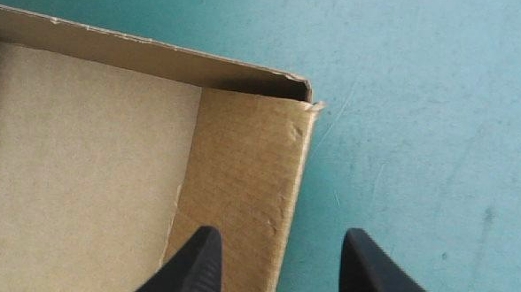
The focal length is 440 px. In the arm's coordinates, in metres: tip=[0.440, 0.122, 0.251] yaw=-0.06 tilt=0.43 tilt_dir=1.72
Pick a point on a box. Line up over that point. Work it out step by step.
Box: pixel (133, 142)
Going straight down, the gripper lands at: (290, 231)
Error right in the picture ≈ -0.110 m
Error up in the picture ≈ 0.041 m
Picture right, in the arm's axes = (cos(yaw), sin(yaw)) = (cos(-0.06), sin(-0.06)) = (0.998, -0.060)
Picture up, in the arm's axes = (-sin(yaw), cos(yaw)) = (0.060, 0.998)
Move = error right × picture right + error up × picture up = -0.110 × (0.998, -0.060) + 0.041 × (0.060, 0.998) = (-0.107, 0.048) m
Target = tip + move = (0.440, 0.122) + (-0.107, 0.048) = (0.333, 0.170) m
Distance to move = √((-0.107)² + 0.048²) = 0.117 m
Lined up to begin with (within 0.02 m)? 0.117 ≥ 0.02, so no
